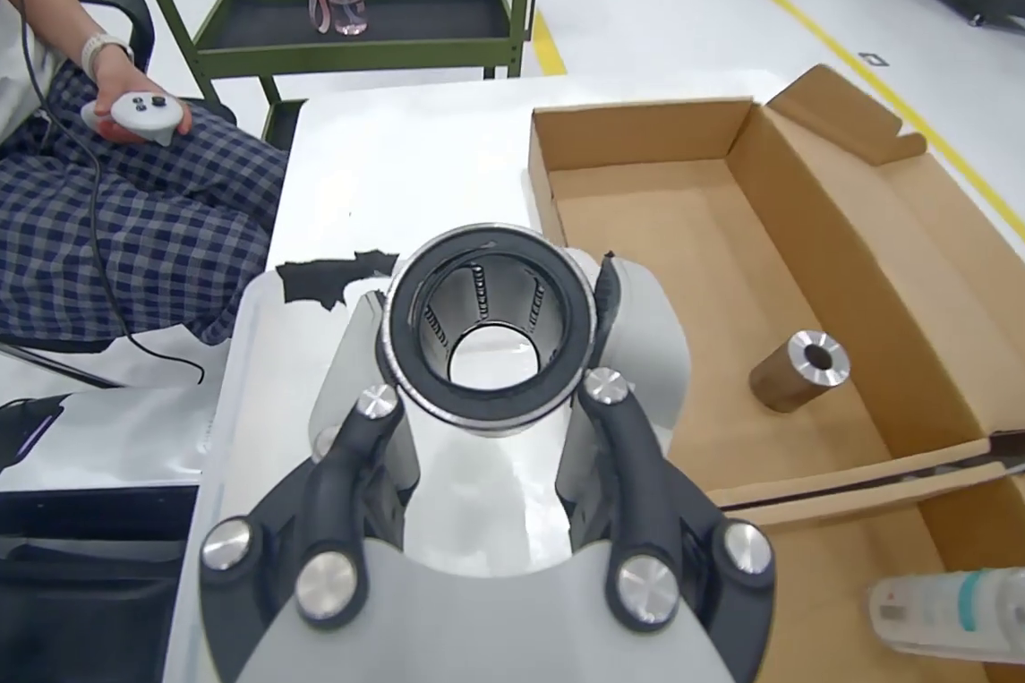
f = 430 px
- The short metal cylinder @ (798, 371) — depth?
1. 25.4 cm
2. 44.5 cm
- 1.
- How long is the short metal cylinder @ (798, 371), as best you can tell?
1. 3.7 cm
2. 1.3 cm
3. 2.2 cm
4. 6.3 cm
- 4.
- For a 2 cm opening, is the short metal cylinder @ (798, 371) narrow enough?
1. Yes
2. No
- 2.
